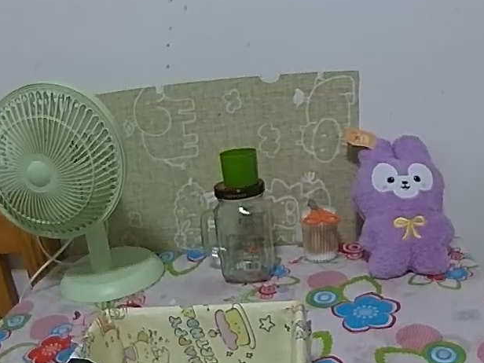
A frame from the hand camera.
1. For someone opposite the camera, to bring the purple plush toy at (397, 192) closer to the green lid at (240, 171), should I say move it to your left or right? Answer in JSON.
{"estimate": "right"}
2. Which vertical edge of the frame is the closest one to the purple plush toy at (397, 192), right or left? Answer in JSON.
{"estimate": "right"}
